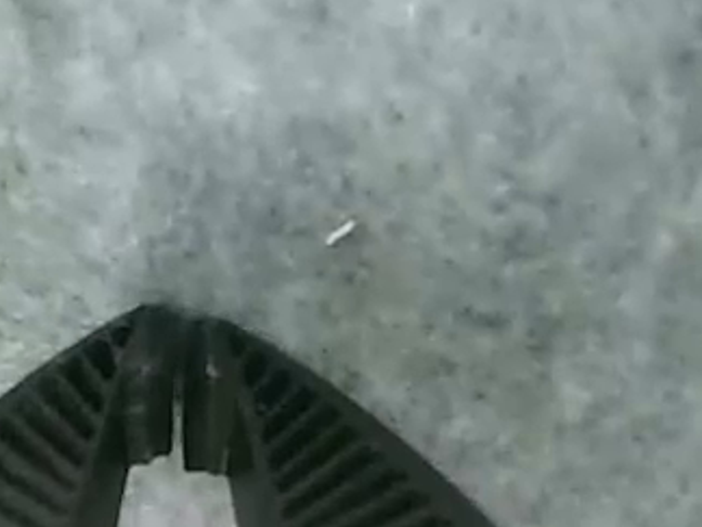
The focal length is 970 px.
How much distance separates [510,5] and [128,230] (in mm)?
60

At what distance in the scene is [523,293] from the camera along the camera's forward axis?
0.14 meters

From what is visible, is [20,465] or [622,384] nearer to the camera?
[20,465]

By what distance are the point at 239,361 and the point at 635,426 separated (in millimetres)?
61

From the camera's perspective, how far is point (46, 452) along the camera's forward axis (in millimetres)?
100

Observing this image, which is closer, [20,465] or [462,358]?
[20,465]

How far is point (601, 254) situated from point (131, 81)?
0.07m

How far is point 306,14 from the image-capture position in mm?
126

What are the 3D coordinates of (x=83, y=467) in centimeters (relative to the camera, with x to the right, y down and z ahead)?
(-2.7, 2.1, 10.0)

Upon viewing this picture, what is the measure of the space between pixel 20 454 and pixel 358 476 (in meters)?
0.04

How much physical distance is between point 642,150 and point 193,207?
0.06 m

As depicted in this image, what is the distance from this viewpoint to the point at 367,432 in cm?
10.9

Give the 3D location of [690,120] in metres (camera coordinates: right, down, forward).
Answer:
(0.045, -0.019, 0.133)

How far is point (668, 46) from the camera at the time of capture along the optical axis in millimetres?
130

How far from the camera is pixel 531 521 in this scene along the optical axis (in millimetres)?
150

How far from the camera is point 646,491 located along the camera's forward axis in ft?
0.49

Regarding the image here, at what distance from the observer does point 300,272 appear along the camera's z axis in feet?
0.45

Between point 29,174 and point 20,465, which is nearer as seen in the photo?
point 20,465

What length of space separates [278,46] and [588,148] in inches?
1.72

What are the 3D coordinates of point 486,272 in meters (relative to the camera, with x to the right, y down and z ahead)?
(0.019, 0.001, 0.138)

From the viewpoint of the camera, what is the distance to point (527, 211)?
0.14 meters
